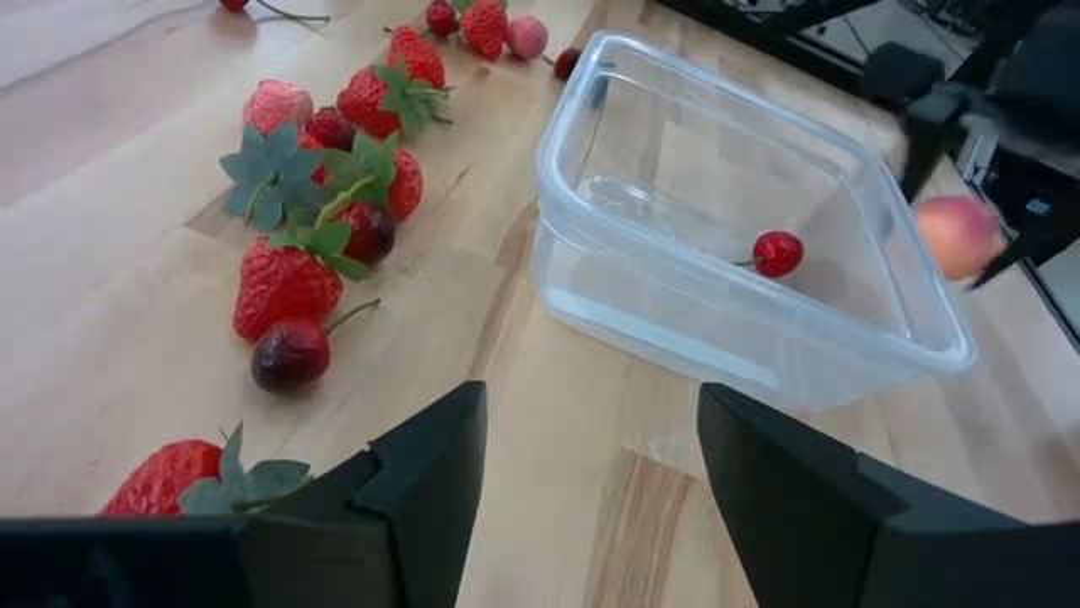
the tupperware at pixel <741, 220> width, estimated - 17cm
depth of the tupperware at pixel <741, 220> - 34cm
